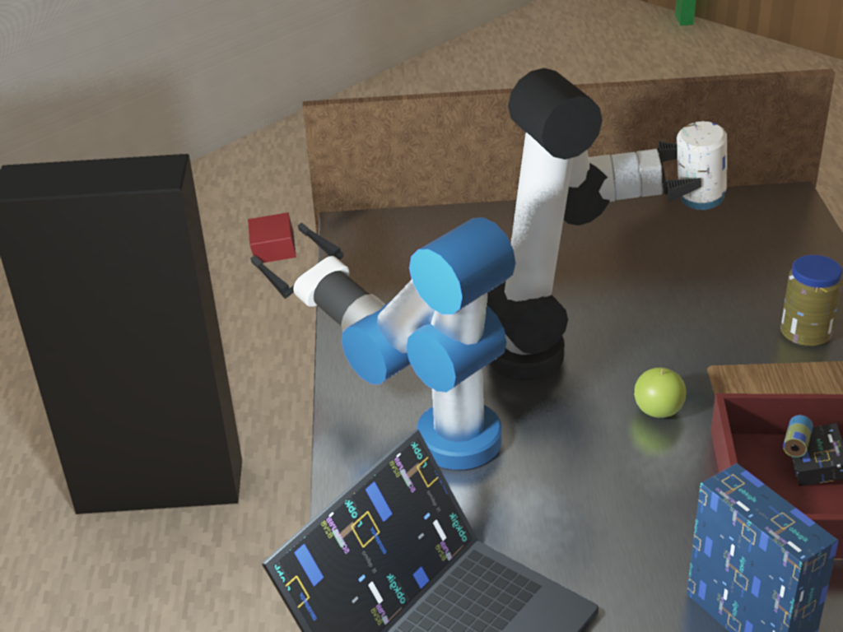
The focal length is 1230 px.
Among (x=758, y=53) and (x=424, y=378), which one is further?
(x=758, y=53)

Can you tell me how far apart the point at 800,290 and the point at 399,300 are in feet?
2.241

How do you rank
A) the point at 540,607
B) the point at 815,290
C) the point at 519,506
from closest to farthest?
the point at 540,607, the point at 519,506, the point at 815,290

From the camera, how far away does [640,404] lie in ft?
6.257

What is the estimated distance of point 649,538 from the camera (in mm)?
1725

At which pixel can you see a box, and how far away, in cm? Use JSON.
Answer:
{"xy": [757, 558], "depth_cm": 147.7}

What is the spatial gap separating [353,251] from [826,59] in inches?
109.85

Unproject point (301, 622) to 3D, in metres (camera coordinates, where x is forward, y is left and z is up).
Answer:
(1.515, 0.147, -0.377)

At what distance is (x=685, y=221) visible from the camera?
2.384 m

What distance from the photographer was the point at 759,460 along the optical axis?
1.837 m

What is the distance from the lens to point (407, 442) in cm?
166.3

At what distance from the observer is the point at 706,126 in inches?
77.11

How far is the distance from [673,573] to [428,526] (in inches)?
13.33

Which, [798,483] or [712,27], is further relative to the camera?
[712,27]

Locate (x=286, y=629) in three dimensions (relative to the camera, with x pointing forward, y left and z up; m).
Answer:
(2.480, 0.271, -0.630)

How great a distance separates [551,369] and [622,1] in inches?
131.48

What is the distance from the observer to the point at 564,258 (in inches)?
90.50

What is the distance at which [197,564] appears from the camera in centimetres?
263.0

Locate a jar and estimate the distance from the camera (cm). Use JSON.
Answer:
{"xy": [703, 163], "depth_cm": 194.0}
